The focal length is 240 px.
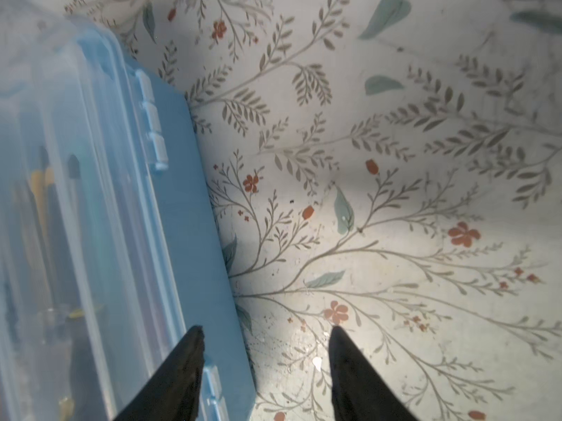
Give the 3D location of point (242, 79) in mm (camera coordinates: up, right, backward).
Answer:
(93, -30, -175)

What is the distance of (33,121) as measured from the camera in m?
0.098

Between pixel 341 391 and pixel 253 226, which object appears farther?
pixel 253 226

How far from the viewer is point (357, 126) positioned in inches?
6.23

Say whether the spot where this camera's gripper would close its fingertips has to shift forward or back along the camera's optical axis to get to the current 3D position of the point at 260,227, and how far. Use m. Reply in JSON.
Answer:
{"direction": "forward", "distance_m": 0.085}

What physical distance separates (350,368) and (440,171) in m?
0.125

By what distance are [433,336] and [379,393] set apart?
4.67 inches

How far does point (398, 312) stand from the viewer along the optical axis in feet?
0.527

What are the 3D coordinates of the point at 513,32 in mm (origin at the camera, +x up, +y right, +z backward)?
(91, 126, -135)

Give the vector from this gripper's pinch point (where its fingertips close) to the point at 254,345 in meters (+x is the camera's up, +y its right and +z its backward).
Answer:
(-0.052, -0.014, -0.094)

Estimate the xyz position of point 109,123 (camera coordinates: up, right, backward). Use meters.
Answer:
(0.035, -0.075, -0.097)

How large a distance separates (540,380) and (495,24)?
188mm

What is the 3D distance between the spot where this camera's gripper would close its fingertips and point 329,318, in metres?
0.090

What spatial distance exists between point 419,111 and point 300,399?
206 millimetres

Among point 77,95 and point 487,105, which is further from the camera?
point 487,105

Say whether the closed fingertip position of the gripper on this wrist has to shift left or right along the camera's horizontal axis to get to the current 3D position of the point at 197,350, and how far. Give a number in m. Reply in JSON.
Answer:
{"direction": "left", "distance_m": 0.023}

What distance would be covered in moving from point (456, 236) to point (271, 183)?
0.394 feet

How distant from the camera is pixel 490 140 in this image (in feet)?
0.465

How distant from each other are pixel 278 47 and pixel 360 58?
0.057 m

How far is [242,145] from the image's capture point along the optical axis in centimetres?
17.9

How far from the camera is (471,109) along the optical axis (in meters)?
0.143

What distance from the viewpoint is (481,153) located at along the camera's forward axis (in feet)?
0.470

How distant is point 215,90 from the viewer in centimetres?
18.2

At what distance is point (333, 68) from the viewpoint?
0.159 meters

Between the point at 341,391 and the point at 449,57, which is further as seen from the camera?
the point at 449,57
